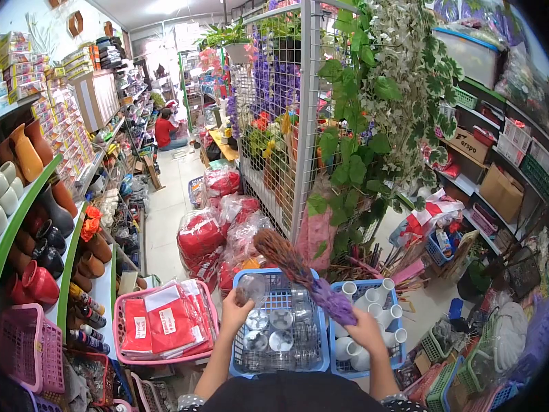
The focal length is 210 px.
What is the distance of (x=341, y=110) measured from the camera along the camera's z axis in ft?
1.932

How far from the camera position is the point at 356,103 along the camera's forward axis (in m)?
0.598

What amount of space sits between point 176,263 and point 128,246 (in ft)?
1.928

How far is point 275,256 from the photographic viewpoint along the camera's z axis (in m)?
0.469

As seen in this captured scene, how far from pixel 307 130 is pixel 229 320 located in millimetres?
591

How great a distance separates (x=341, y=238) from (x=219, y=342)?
0.695 m

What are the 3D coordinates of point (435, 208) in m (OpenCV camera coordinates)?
(1.483, 0.029, 1.509)

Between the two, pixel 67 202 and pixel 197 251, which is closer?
pixel 67 202

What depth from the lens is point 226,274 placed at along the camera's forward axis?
127.5cm

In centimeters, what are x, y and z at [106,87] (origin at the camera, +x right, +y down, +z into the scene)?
(-184.1, -133.6, 149.0)

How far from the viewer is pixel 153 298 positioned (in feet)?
2.207

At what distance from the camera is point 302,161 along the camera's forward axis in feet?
2.360

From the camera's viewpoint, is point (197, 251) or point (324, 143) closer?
point (324, 143)

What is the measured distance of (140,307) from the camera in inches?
26.32

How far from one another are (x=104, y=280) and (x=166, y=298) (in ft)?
2.256

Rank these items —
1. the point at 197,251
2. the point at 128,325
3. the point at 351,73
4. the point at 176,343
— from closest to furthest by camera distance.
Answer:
1. the point at 351,73
2. the point at 176,343
3. the point at 128,325
4. the point at 197,251

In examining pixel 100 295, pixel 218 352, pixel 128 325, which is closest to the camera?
pixel 218 352

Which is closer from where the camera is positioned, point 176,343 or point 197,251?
point 176,343

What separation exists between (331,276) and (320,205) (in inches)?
20.35

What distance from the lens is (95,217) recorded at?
0.864m

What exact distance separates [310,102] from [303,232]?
1.776 ft

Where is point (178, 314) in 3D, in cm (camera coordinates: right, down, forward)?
(-34.7, 40.6, 64.5)

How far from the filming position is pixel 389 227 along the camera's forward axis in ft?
6.436
